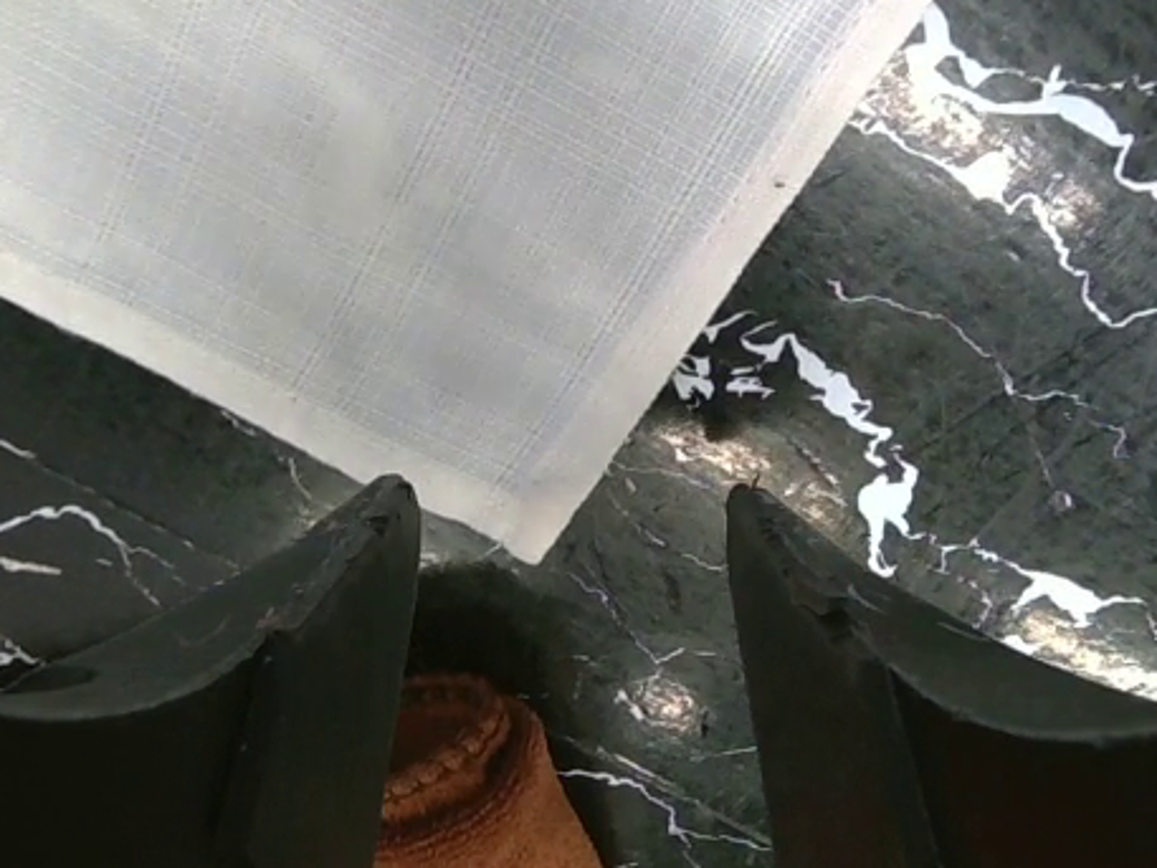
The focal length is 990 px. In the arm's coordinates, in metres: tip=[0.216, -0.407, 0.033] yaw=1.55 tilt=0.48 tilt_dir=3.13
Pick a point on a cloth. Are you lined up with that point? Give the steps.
Cloth: at (381, 94)
Where the gripper would land: (580, 450)
Gap right in the picture ≈ -0.029 m
Gap up in the picture ≈ 0.057 m
Picture right, in the arm's axes = (cos(yaw), sin(yaw)) = (cos(1.55), sin(1.55)) = (0.021, 1.000)
Picture up, in the arm's axes = (-sin(yaw), cos(yaw)) = (-1.000, 0.021)
Move = gap right × picture right + gap up × picture up = -0.029 × (0.021, 1.000) + 0.057 × (-1.000, 0.021) = (-0.058, -0.028) m
Goal = tip + move = (0.216, -0.407) + (-0.058, -0.028) = (0.158, -0.435) m
Distance to move = √((-0.058)² + (-0.028)²) = 0.064 m
Lined up (within 0.02 m)? 0.064 ≥ 0.02, so no
